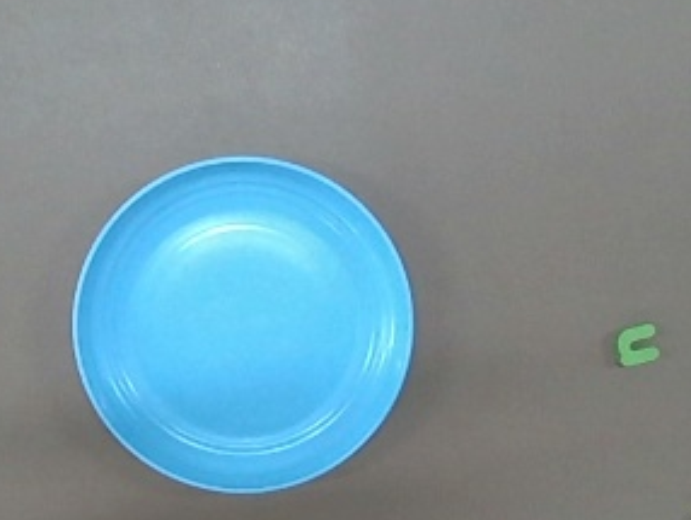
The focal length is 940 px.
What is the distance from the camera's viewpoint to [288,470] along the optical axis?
553 millimetres

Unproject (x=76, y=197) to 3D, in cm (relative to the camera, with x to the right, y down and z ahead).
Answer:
(-16.0, -3.7, 54.7)

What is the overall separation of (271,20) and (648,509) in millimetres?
381

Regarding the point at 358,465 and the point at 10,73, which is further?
the point at 358,465

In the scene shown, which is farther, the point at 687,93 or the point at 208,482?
the point at 687,93

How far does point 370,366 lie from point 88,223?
7.42 inches

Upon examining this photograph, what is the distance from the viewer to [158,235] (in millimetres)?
547

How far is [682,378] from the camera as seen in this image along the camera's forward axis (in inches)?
23.61

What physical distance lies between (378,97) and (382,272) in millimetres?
102

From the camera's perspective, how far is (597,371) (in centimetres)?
59.3

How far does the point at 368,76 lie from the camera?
563 mm

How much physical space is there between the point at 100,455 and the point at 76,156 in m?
0.182

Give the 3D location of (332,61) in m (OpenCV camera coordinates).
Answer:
(-0.009, -0.114, 0.560)

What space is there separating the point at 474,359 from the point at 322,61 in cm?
20.0

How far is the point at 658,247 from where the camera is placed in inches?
23.28

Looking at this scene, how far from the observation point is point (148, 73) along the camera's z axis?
547 millimetres

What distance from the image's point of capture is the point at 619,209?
587mm

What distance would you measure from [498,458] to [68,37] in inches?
14.25

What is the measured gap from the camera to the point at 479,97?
0.572 meters

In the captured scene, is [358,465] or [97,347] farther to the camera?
[358,465]

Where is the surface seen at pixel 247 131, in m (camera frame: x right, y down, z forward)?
(-0.058, -0.074, 0.557)
